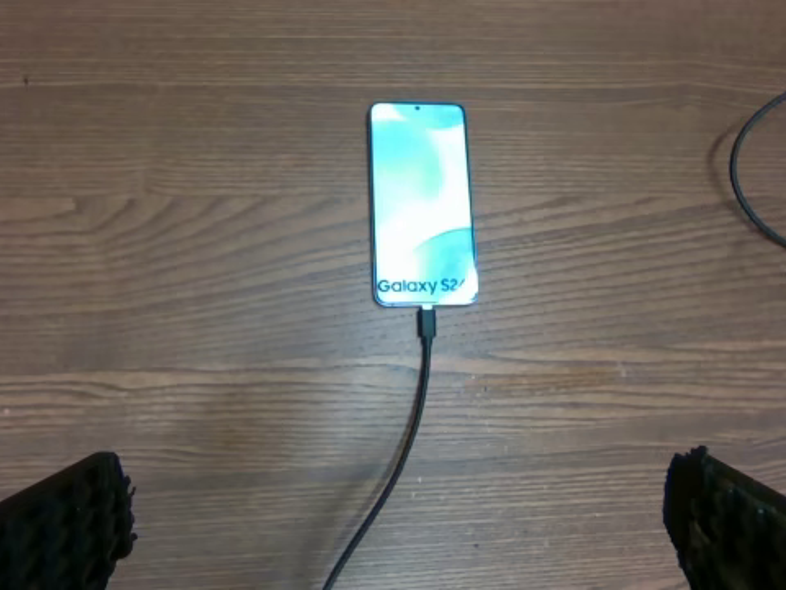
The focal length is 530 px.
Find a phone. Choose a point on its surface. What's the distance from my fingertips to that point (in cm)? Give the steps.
Where the fingertips would meet: pixel (382, 484), depth ≈ 9.5 cm
Phone: pixel (424, 254), depth ≈ 38.8 cm
Ahead = object depth - fingertip depth = 38.8 - 9.5 = 29.3 cm
Right of the fingertips ≈ 2.8 cm
Down from the fingertips ≈ -6.4 cm
Distance = √(ahead² + right² + down²) = √(29.3² + 2.8² + (-6.4)²) = 30.1 cm
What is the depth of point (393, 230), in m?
0.389
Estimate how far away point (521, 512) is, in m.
0.368
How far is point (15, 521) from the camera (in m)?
0.070
